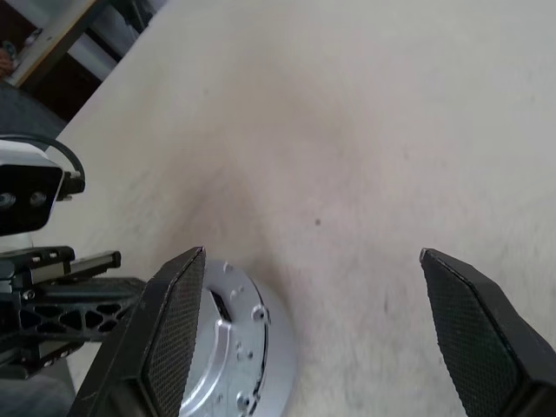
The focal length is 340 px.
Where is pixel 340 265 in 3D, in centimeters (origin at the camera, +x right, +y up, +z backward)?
(3.4, -3.0, -17.4)

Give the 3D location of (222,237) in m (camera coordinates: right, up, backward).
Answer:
(-0.034, -0.022, -0.231)

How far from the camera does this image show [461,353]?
0.078m

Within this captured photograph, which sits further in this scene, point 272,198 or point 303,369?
point 272,198

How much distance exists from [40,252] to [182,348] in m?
0.120

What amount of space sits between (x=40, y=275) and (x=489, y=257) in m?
0.196

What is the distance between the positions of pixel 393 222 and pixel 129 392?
0.142 m

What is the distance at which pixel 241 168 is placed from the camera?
0.253 metres

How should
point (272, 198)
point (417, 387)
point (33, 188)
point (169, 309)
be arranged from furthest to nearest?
1. point (272, 198)
2. point (33, 188)
3. point (417, 387)
4. point (169, 309)

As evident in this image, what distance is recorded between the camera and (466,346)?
0.250 feet

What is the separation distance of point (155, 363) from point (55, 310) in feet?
0.372

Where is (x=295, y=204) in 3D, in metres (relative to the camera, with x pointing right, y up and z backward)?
(0.013, 0.001, -0.208)

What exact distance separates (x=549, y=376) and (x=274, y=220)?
16.1 centimetres

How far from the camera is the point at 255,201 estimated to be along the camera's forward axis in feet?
0.751

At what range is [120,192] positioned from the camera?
1.127 ft

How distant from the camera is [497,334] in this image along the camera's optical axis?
0.067 m

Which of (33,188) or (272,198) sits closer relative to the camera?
(33,188)

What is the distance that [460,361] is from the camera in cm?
7.8

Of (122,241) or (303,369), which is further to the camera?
(122,241)

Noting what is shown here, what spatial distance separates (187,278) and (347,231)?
0.368 ft

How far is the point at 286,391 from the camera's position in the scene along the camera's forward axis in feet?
0.497

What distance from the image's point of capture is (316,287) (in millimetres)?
175

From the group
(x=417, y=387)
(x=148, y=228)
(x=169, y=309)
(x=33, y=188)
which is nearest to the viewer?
(x=169, y=309)
